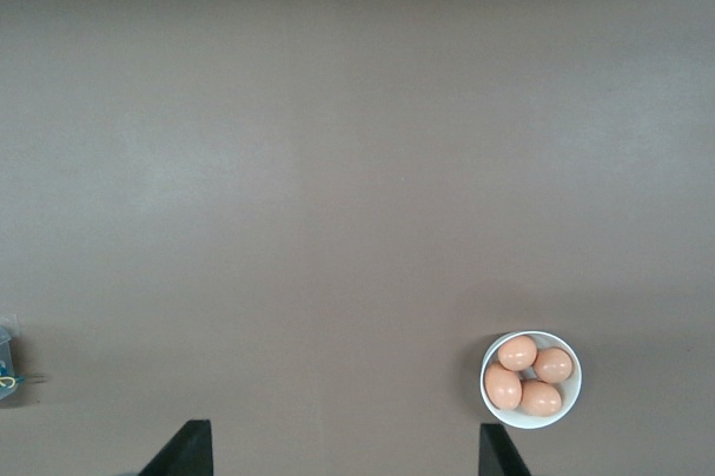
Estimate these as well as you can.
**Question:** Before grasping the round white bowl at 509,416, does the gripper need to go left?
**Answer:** No.

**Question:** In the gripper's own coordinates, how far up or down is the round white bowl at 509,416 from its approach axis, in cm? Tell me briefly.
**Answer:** It's 16.1 cm down.

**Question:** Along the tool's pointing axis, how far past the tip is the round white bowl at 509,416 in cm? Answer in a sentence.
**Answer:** Moving straight along its axis, the tool tip reaches the level of the round white bowl at 509,416 after 36.0 cm.

